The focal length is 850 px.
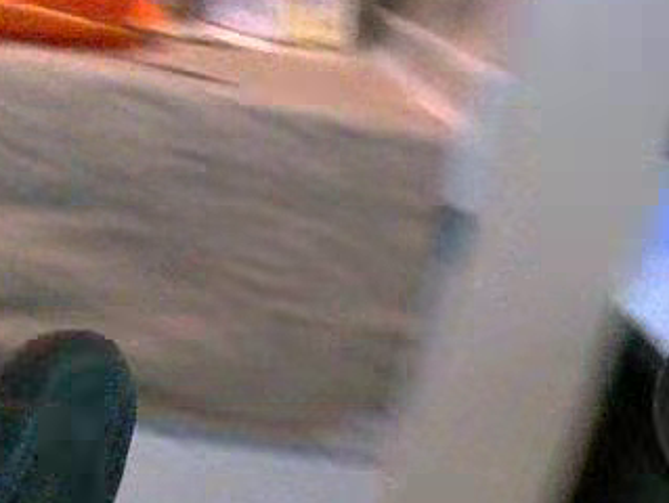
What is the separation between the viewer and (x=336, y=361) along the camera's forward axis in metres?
0.464

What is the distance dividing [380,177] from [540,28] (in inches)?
4.03

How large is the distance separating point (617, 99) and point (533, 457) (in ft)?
0.685

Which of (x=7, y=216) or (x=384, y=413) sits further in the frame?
(x=384, y=413)

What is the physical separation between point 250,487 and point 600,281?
236 mm

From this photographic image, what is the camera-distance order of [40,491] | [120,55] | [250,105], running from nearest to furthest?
[40,491]
[250,105]
[120,55]

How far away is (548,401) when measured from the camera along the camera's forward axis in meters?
0.475

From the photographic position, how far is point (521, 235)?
439 millimetres

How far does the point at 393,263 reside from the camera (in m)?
0.441

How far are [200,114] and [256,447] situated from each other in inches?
7.85

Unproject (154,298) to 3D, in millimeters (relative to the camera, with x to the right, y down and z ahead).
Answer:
(-95, 25, 447)

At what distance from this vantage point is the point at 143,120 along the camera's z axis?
1.354ft

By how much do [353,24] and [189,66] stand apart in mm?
341

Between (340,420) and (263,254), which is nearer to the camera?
(263,254)

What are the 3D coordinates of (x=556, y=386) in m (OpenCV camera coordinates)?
(0.124, 0.076, 0.472)

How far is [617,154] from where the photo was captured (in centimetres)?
42.5

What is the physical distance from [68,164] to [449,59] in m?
0.234

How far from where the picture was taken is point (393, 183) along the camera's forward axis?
0.426 meters

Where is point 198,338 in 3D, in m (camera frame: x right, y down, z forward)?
(-0.073, 0.047, 0.457)

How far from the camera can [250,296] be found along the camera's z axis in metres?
0.448

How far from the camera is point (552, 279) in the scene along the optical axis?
44.8 centimetres

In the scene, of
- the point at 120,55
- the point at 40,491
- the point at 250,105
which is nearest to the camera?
the point at 40,491

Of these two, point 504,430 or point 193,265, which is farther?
point 504,430
